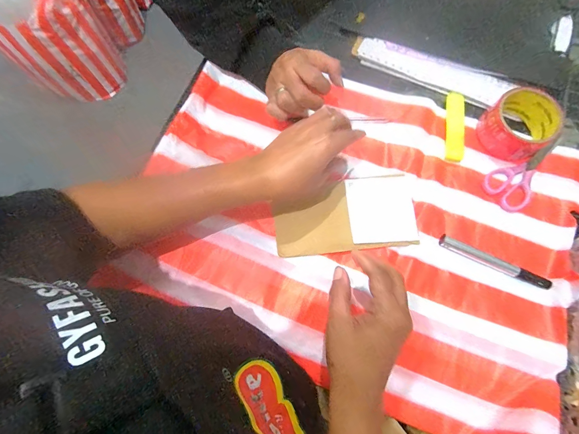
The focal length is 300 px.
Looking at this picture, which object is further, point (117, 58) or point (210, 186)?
point (117, 58)

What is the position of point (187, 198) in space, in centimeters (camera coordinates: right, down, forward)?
(-10.7, -2.0, 31.6)

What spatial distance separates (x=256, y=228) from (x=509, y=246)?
1.079 ft

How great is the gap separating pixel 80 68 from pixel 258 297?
1503 millimetres

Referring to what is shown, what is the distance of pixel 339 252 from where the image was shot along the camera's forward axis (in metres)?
0.386

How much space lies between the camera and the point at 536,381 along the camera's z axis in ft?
1.101

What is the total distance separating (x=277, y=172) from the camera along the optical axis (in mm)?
319

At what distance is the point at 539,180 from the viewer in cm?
41.6

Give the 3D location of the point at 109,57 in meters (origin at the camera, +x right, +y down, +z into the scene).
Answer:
(-0.848, -0.752, 1.424)

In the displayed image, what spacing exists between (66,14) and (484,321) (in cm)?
164.7

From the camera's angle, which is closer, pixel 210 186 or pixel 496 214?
pixel 210 186

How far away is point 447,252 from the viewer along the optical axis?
0.388 meters

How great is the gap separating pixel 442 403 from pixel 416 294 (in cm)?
11.7

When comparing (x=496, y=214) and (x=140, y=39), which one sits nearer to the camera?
(x=496, y=214)

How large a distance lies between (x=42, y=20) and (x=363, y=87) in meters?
1.313

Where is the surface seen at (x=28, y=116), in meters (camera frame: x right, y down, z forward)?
(-1.392, -0.538, 1.607)

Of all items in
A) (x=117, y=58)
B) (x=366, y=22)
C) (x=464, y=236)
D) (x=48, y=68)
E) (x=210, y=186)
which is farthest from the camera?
(x=117, y=58)

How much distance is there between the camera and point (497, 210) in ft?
1.328

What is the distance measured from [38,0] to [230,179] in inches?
53.01

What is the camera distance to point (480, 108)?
460mm

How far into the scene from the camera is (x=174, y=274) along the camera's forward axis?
0.379 meters

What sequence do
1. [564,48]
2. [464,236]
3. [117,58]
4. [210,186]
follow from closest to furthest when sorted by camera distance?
[210,186]
[464,236]
[564,48]
[117,58]

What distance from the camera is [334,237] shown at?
0.391 meters
